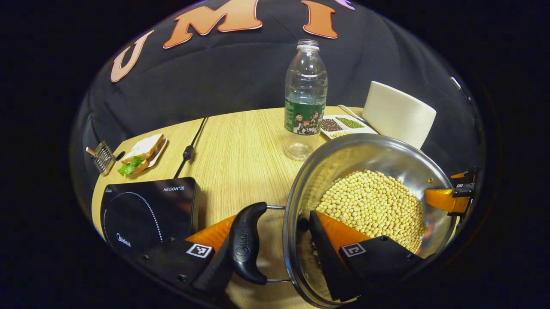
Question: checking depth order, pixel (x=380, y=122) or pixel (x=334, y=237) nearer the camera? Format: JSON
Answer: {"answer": "pixel (x=334, y=237)"}

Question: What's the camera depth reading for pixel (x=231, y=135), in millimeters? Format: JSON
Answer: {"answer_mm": 318}

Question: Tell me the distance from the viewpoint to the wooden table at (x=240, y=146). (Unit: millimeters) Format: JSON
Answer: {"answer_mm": 284}

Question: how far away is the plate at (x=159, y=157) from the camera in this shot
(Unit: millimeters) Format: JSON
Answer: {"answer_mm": 255}

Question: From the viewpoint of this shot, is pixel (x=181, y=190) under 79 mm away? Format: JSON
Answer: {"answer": false}

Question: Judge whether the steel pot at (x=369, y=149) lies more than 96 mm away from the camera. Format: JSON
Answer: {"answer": true}

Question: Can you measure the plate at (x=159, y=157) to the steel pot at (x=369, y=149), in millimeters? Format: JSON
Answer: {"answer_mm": 440}

